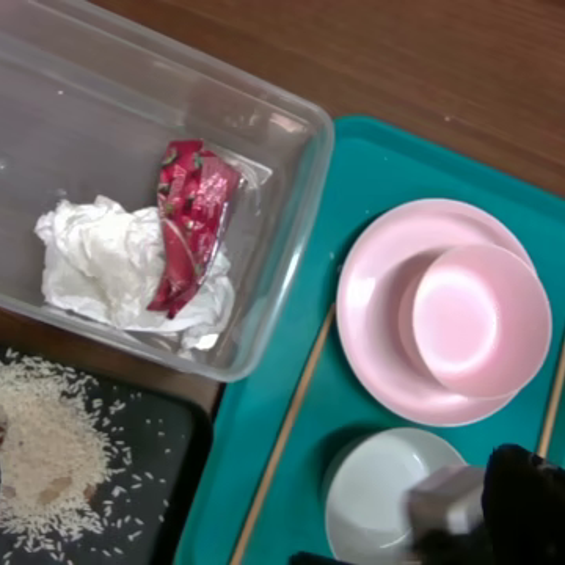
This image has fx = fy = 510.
**Question:** sideways move needed to align with the red wrapper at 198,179? A rough figure will do.
**Answer:** Left 32 millimetres.

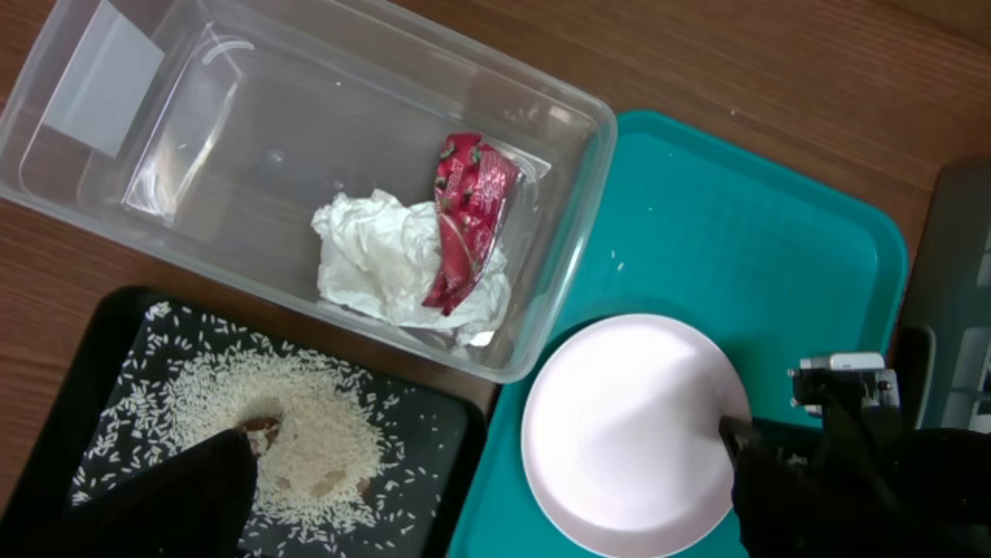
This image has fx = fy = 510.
**Question:** sideways move needed to align with the teal tray at 759,256? A rough figure will do.
**Answer:** Right 225 millimetres.

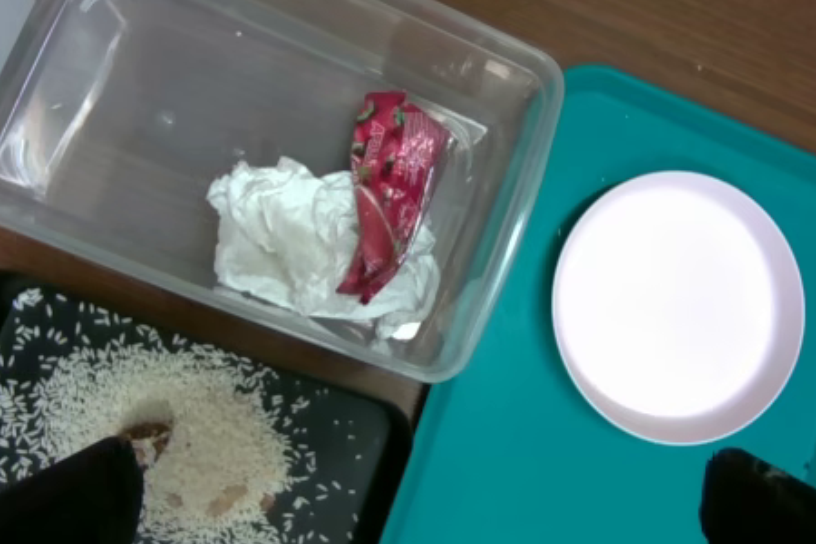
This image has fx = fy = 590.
**Question:** sideways move needed to align with the black tray at 347,421? A rough figure will do.
**Answer:** Left 50 millimetres.

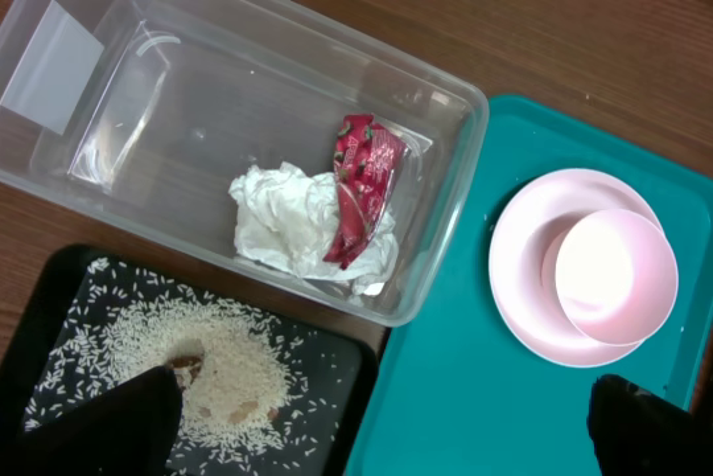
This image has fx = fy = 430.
**Question:** sideways move needed to align with the red wrapper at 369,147? A rough figure will do.
**Answer:** Left 15 millimetres.

